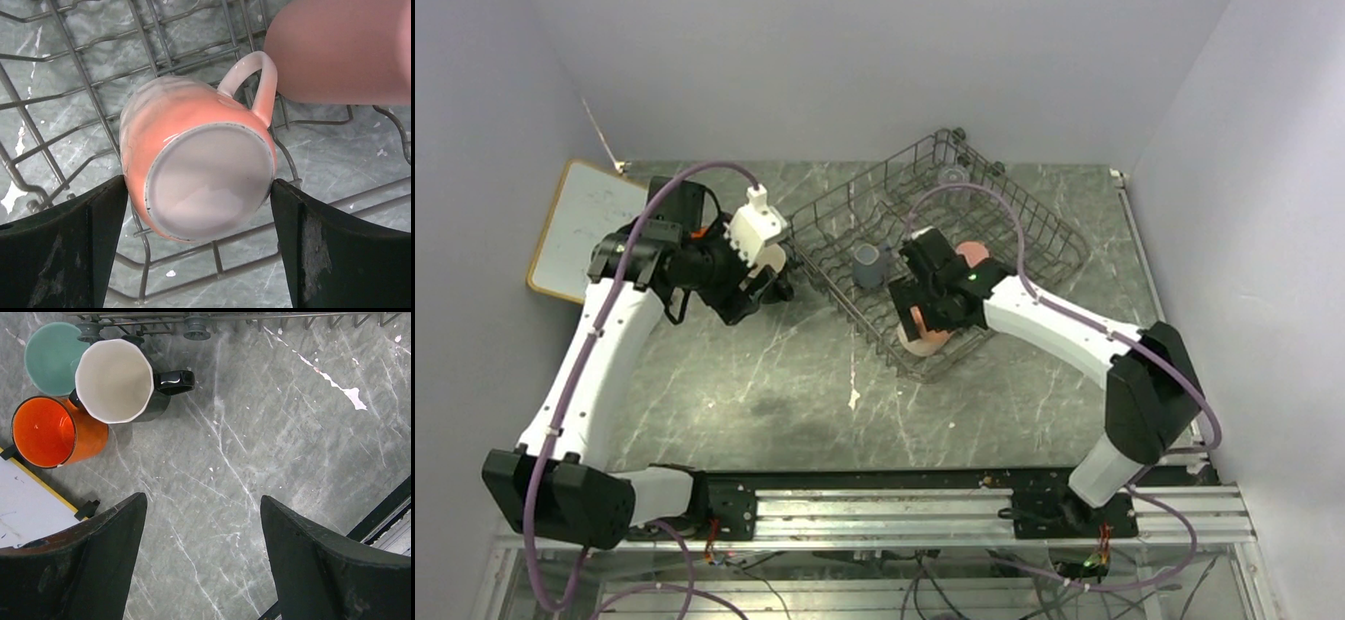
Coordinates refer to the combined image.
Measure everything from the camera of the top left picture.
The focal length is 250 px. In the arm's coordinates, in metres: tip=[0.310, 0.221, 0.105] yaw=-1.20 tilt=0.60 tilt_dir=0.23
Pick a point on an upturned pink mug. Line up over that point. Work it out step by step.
Upturned pink mug: at (192, 148)
Where the gripper would land: (205, 180)
Offset right in the picture: about -0.007 m
Offset up in the picture: about 0.029 m
Picture right, in the arm's axes = (cos(yaw), sin(yaw)) = (cos(-1.20), sin(-1.20)) = (0.362, -0.932)
Picture up, in the arm's axes = (-sin(yaw), cos(yaw)) = (0.932, 0.362)
Move = offset right * picture right + offset up * picture up = -0.007 * (0.362, -0.932) + 0.029 * (0.932, 0.362) = (0.024, 0.017) m
Goal = tip + move = (0.310, 0.221) + (0.024, 0.017) = (0.334, 0.238) m
Distance to move = sqrt(0.024^2 + 0.017^2) = 0.029 m
Lined up already (within 0.02 m)? 0.029 >= 0.02, so no
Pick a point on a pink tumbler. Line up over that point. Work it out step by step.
Pink tumbler: at (340, 51)
Where the gripper would land: (205, 180)
Offset right in the picture: about 0.070 m
Offset up in the picture: about 0.072 m
Picture right, in the arm's axes = (cos(yaw), sin(yaw)) = (cos(-1.20), sin(-1.20)) = (0.362, -0.932)
Picture up, in the arm's axes = (-sin(yaw), cos(yaw)) = (0.932, 0.362)
Move = offset right * picture right + offset up * picture up = 0.070 * (0.362, -0.932) + 0.072 * (0.932, 0.362) = (0.092, -0.039) m
Goal = tip + move = (0.310, 0.221) + (0.092, -0.039) = (0.402, 0.182) m
Distance to move = sqrt(0.092^2 + (-0.039)^2) = 0.100 m
Lined up already (within 0.02 m)? 0.100 >= 0.02, so no
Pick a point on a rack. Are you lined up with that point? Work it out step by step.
Rack: at (83, 71)
Where the gripper would land: (205, 180)
Offset right in the picture: about -0.093 m
Offset up in the picture: about 0.063 m
Picture right, in the arm's axes = (cos(yaw), sin(yaw)) = (cos(-1.20), sin(-1.20)) = (0.362, -0.932)
Picture up, in the arm's axes = (-sin(yaw), cos(yaw)) = (0.932, 0.362)
Move = offset right * picture right + offset up * picture up = -0.093 * (0.362, -0.932) + 0.063 * (0.932, 0.362) = (0.025, 0.109) m
Goal = tip + move = (0.310, 0.221) + (0.025, 0.109) = (0.335, 0.330) m
Distance to move = sqrt(0.025^2 + 0.109^2) = 0.112 m
Lined up (within 0.02 m)? 0.112 >= 0.02, so no
